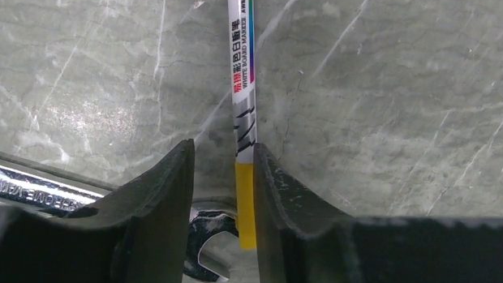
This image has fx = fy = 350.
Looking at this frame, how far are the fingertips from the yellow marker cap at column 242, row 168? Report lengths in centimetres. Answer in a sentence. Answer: The straight-line distance between the gripper tips and the yellow marker cap at column 242, row 168 is 2.0 cm.
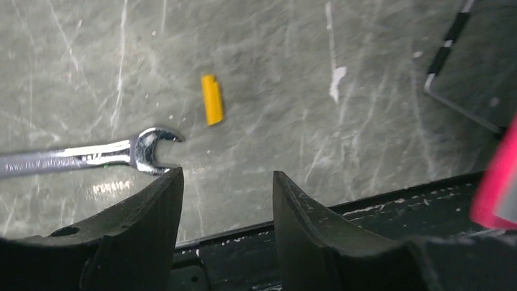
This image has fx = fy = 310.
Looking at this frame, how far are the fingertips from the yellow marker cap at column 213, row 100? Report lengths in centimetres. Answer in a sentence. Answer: The straight-line distance between the gripper tips and the yellow marker cap at column 213, row 100 is 11.9 cm.
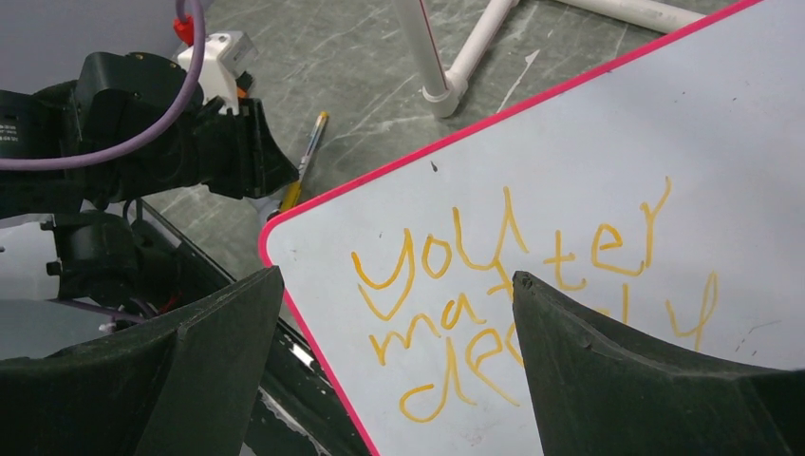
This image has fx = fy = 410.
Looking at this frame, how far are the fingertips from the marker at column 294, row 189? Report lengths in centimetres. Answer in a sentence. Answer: The straight-line distance between the gripper tips and the marker at column 294, row 189 is 39.5 cm.
